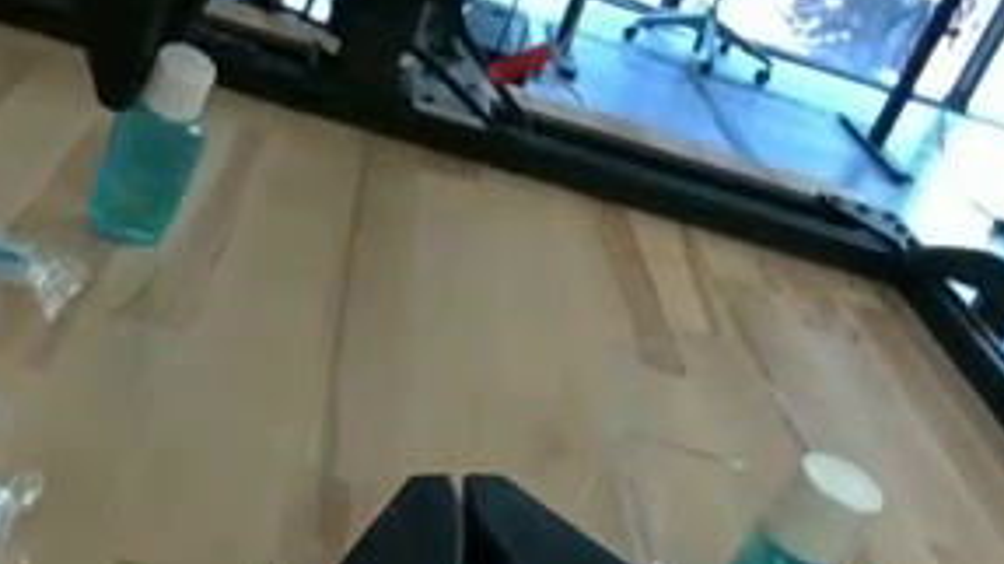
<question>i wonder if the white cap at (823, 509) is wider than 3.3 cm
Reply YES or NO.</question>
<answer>NO</answer>
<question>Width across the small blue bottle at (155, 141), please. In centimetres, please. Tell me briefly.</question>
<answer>Around 3.4 cm, I'd say.</answer>
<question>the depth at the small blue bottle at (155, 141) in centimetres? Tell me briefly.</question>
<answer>Estimated at 44.3 cm.</answer>
